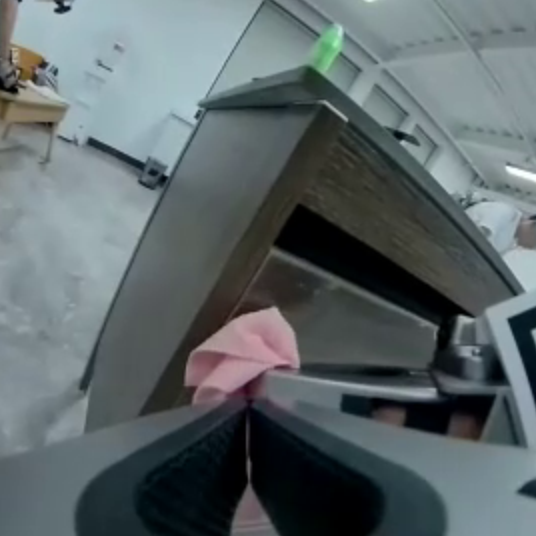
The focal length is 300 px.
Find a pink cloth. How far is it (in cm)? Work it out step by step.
Pixel: (259, 343)
Edges: (186, 383), (291, 330)
Span in the image = sqrt((291 - 186)**2 + (383 - 330)**2) = 118 px
True span ~ 6.9 cm
Distance = focal length * true span / span in the image = 300 * 6.9 / 118 = 17.5 cm
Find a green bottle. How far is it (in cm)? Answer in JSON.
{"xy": [329, 45], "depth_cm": 41.7}
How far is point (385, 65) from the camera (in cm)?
326.4
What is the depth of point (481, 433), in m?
0.096
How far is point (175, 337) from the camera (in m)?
0.199
